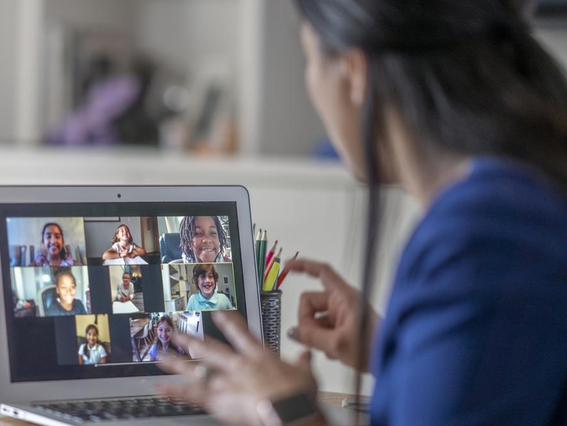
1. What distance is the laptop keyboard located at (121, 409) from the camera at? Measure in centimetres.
It's 145.5 centimetres away.
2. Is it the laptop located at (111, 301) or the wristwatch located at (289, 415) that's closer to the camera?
That's the wristwatch.
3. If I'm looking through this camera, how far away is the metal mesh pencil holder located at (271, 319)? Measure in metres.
I'd estimate 1.544 metres.
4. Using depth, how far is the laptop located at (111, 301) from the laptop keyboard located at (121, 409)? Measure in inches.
Around 4.6 inches.
